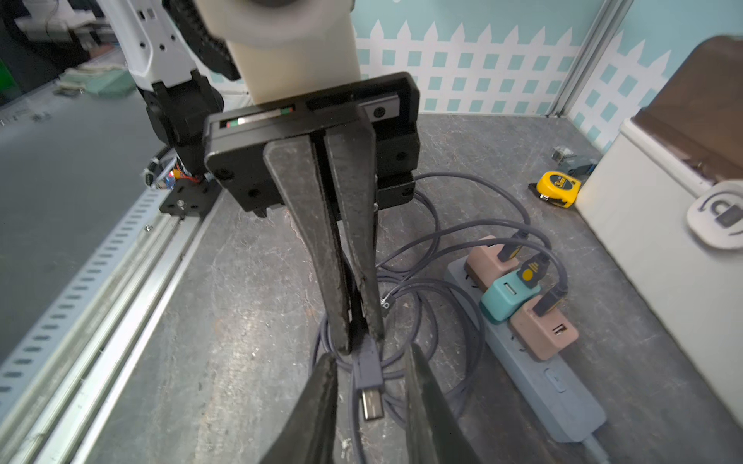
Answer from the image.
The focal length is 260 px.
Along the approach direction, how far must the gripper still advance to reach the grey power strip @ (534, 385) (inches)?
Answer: 3.4 in.
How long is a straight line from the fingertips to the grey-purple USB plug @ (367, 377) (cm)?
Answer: My estimate: 0.8 cm.
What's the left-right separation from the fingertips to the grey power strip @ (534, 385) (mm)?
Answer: 149 mm to the right, more or less.
